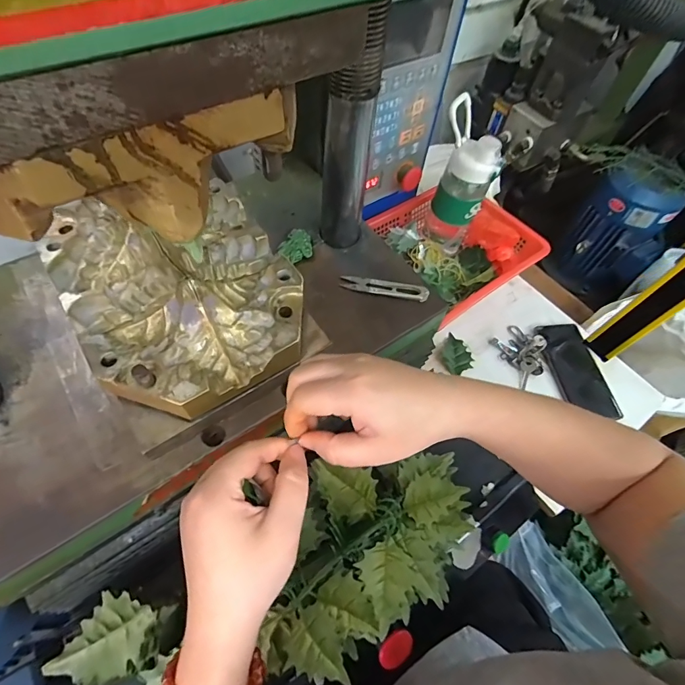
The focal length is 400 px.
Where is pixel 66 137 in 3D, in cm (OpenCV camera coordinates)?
(-9.5, -7.0, 13.7)

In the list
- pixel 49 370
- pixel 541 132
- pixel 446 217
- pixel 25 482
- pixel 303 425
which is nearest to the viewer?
pixel 303 425

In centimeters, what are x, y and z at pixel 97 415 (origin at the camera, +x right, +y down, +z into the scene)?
(-23.1, 6.9, 37.5)

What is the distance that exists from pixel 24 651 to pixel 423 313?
0.679 meters

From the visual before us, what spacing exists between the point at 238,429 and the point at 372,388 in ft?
0.620

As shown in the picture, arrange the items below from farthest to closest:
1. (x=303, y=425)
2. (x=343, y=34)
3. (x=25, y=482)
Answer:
(x=25, y=482)
(x=303, y=425)
(x=343, y=34)

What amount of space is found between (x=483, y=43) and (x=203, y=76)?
118.9 centimetres

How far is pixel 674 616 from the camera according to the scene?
0.752 feet

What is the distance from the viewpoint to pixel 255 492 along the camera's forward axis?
258 millimetres

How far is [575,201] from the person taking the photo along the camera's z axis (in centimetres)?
106.6

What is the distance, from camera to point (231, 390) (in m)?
0.342

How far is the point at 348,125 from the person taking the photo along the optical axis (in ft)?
1.250

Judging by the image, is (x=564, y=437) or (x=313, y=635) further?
(x=313, y=635)

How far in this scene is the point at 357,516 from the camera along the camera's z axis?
0.411m

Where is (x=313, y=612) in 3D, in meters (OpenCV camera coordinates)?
(-0.026, 0.245, 0.362)

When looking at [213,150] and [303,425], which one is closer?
[213,150]

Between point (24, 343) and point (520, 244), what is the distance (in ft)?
2.335

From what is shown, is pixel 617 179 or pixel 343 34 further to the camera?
pixel 617 179

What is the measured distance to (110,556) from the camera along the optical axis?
0.370 m

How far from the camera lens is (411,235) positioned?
68.5 cm

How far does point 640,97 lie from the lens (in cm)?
135.4

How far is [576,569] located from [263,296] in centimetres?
62.8

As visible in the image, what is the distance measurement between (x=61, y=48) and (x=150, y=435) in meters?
0.290
